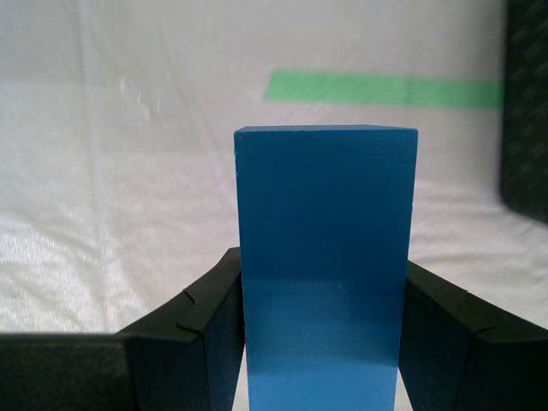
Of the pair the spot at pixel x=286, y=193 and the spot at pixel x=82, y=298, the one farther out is the spot at pixel x=82, y=298.
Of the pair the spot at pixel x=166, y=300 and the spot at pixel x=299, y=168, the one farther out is the spot at pixel x=166, y=300.
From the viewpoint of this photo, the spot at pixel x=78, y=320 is 22.1 cm away.
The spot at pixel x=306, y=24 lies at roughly 19.8 cm from the camera.
